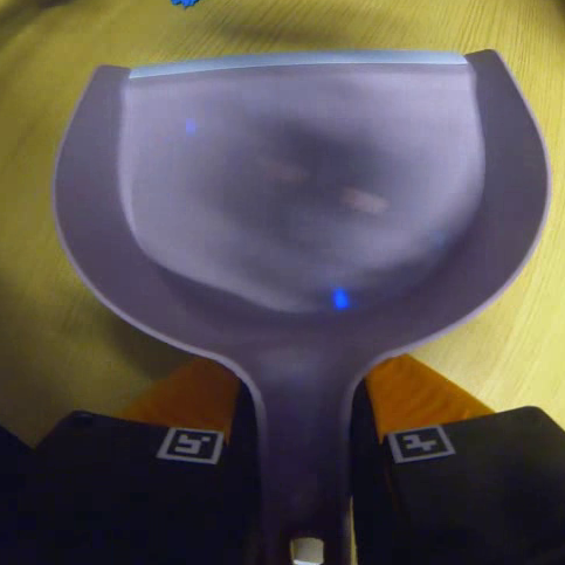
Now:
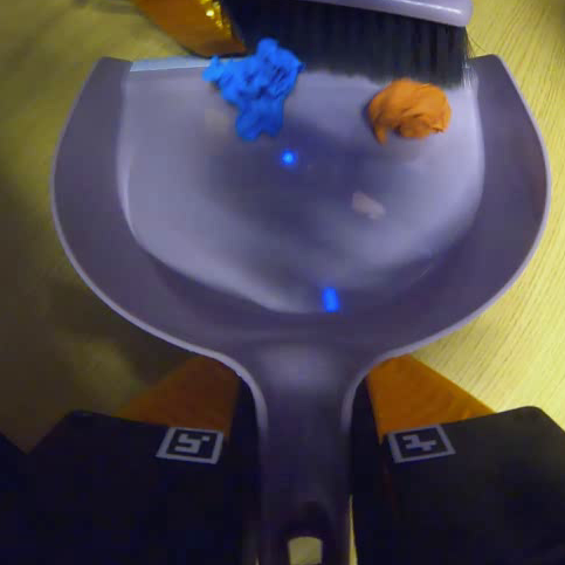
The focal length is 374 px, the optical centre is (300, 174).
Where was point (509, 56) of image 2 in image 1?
[480, 29]
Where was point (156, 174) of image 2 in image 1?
[161, 179]
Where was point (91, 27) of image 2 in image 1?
[70, 43]
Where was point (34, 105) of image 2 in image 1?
[20, 130]
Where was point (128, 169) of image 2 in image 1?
[131, 177]
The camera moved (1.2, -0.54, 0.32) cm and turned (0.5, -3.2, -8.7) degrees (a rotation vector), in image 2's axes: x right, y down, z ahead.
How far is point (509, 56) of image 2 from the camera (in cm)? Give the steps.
In image 1: (480, 29)
Lens distortion: too large to triangulate
Estimated depth ≈ 19.2 cm
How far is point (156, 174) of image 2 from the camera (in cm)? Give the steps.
In image 1: (161, 179)
Lens distortion: too large to triangulate
Estimated depth ≈ 16.4 cm
